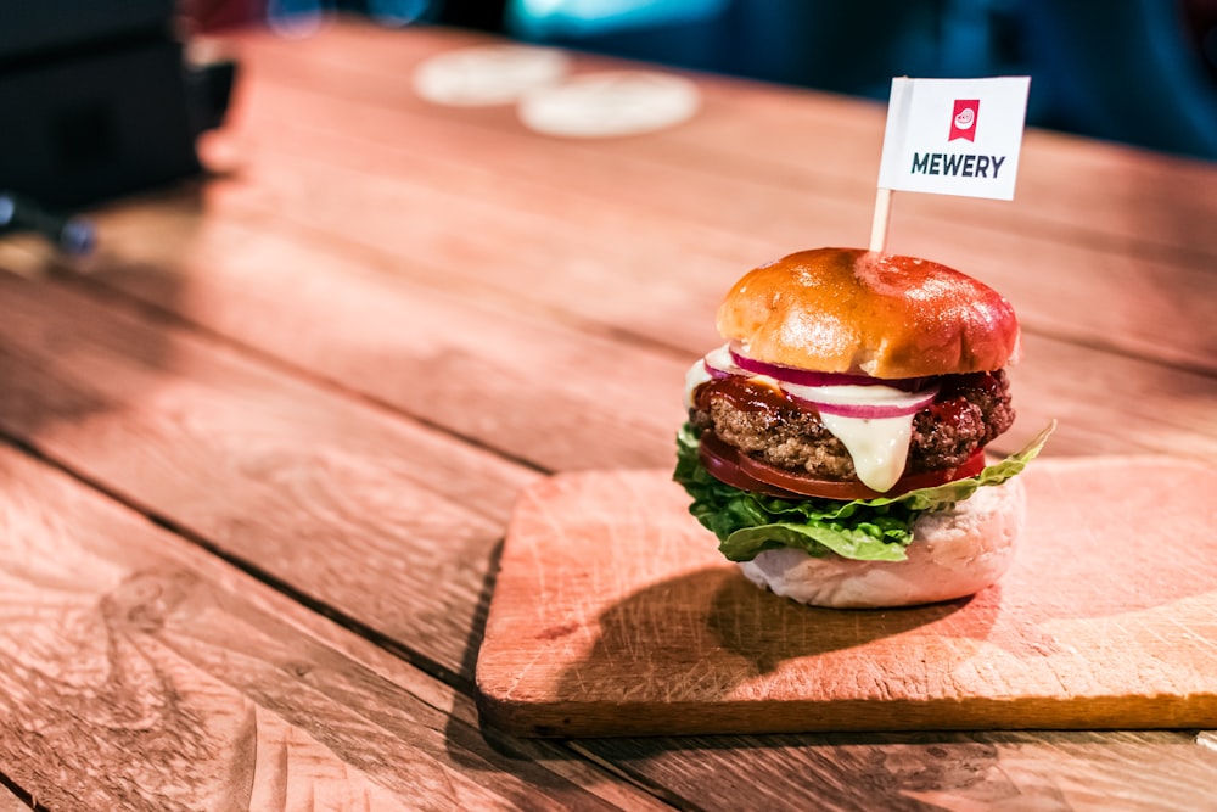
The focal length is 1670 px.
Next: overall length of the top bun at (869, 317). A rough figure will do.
72 mm
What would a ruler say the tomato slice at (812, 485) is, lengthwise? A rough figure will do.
67 mm
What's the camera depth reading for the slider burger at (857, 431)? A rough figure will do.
404 mm
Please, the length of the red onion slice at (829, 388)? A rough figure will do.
56 mm
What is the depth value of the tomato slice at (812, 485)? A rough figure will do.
413 mm
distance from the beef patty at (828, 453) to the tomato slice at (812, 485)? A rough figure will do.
9 mm
